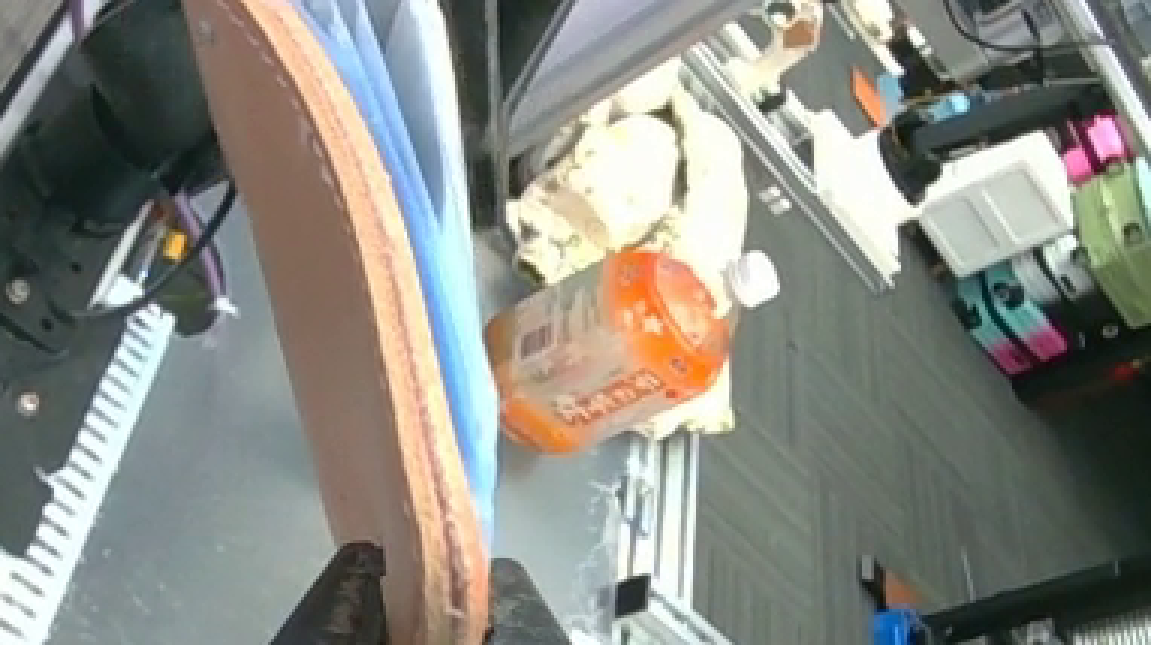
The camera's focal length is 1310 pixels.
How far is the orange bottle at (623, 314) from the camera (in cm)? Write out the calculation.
Real size ≈ 9.8 cm
Edge pixels: (600, 264), (668, 408)
Size in pixels = √((668 - 600)² + (408 - 264)²) = 159 px
Distance = focal length × real size / size in pixels = 1310 × 9.8 / 159 = 80.7 cm
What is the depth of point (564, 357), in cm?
80.0
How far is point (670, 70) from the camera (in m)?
1.026
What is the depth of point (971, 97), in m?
1.417
